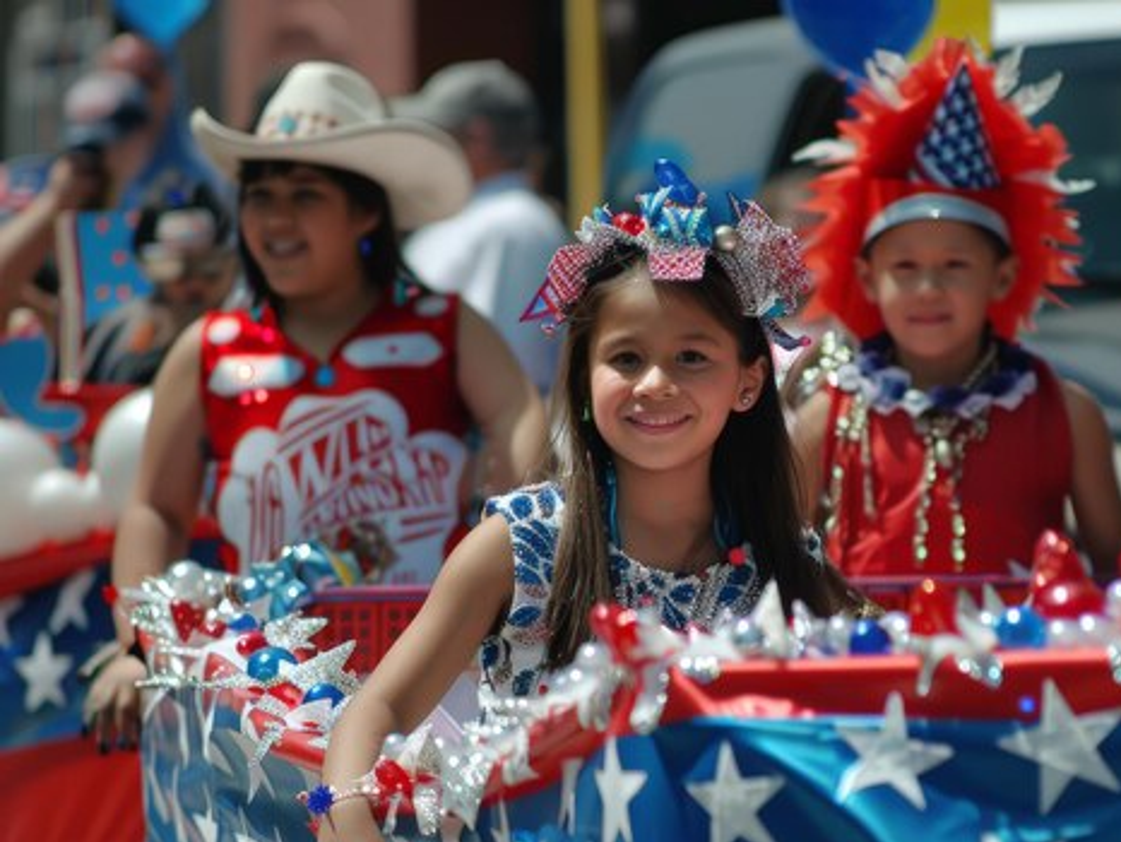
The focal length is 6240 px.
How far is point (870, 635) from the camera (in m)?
7.660
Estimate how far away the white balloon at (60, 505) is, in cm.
1410.9
